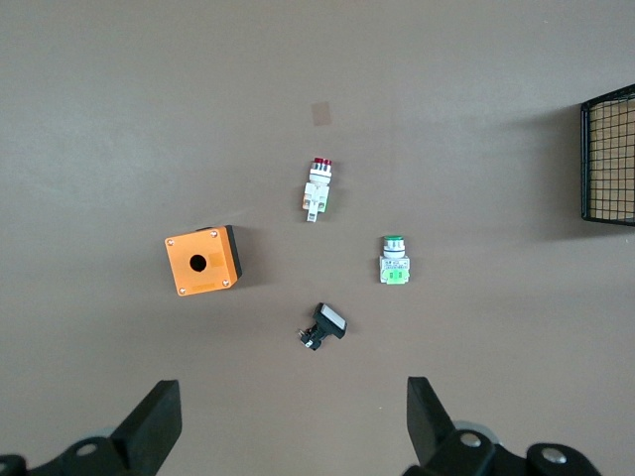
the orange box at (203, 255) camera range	48.5 cm
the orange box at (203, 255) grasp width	8.5 cm
